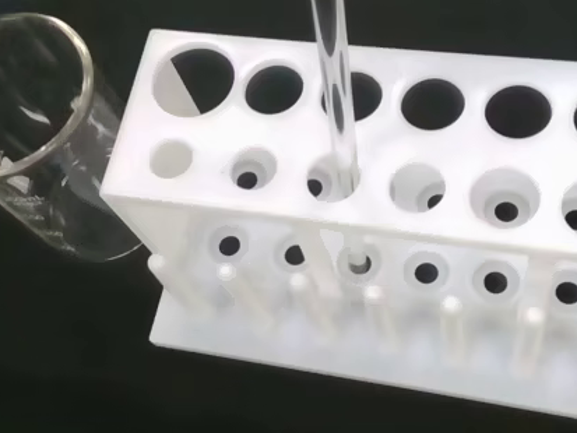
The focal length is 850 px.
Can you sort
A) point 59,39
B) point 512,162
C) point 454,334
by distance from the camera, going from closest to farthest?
point 512,162
point 454,334
point 59,39

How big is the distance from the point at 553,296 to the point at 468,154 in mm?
93

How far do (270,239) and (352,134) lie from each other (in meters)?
0.118

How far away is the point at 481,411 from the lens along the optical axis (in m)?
0.332

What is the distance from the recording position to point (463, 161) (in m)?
0.279

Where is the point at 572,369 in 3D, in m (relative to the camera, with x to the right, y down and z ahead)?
(0.109, 0.059, 0.325)

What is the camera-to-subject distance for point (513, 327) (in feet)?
1.101

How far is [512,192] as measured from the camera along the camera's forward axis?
1.168 ft

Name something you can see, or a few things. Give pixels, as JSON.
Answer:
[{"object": "empty clear beaker", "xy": [21, 137]}, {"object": "clear glass rod", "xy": [331, 57]}, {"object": "white test tube rack", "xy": [446, 256]}]

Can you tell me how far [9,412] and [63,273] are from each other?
0.213 ft

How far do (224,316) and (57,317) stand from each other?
0.255 ft

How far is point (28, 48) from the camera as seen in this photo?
13.38 inches

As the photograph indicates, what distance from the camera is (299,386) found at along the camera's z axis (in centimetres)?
34.9

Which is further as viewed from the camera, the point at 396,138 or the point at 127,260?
the point at 127,260

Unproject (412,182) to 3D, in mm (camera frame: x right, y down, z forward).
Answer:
(43, -12, 293)

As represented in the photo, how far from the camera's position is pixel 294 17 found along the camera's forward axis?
16.79 inches

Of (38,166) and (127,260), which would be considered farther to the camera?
(127,260)

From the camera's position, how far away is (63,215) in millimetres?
342
